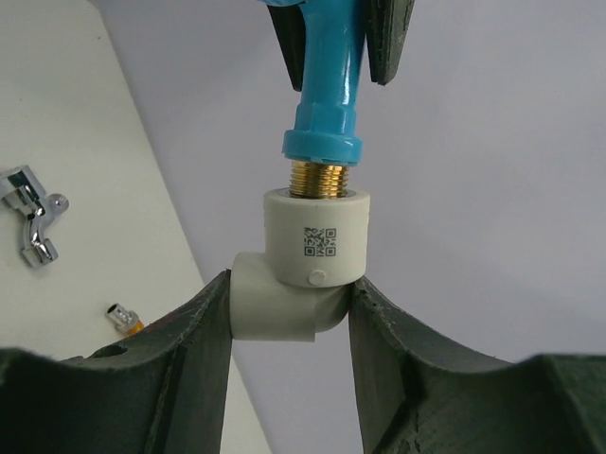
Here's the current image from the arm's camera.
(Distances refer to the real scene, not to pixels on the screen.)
distance the point at x=32, y=231 to the point at x=516, y=267: 27.9 inches
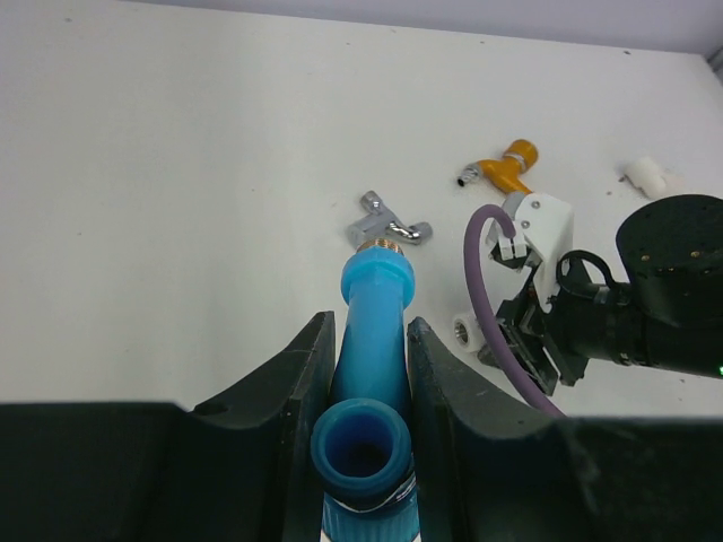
distance the point at x=477, y=339 to the point at x=310, y=425: 13.9 inches
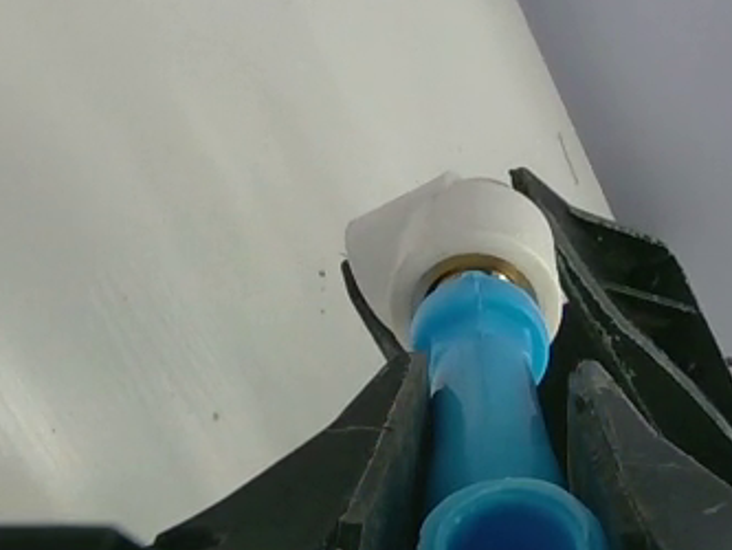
distance the point at x=442, y=346 to the point at x=38, y=214: 11.7 inches
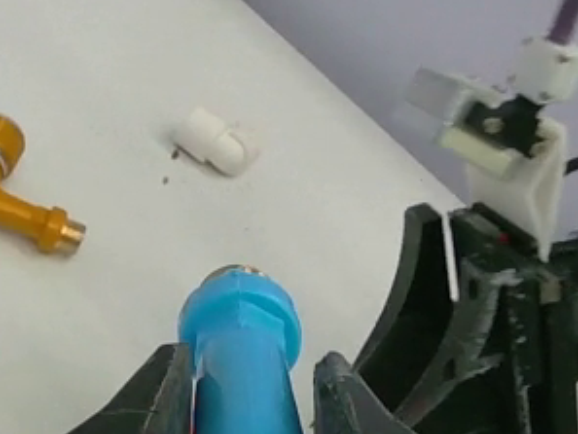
distance the point at x=287, y=53 to the point at x=401, y=139: 6.5 inches
